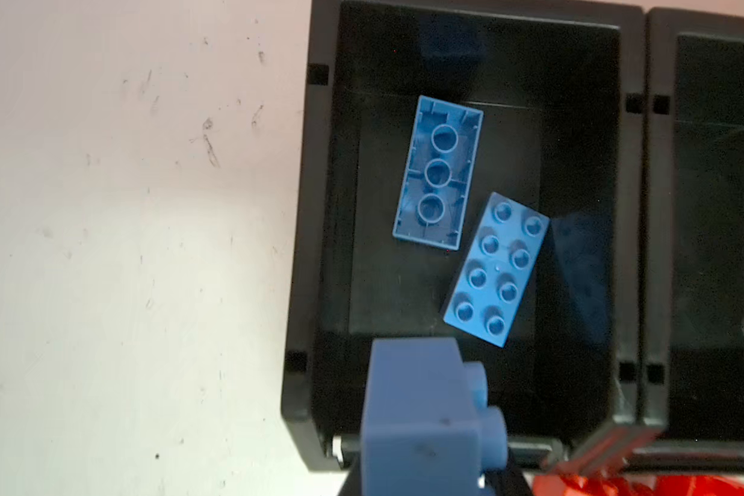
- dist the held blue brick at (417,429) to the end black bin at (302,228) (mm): 83
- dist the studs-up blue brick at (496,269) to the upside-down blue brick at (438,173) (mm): 52
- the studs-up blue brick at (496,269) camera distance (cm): 19.5
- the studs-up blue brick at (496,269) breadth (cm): 3.2
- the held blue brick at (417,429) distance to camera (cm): 7.1
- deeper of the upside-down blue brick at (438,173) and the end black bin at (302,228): upside-down blue brick
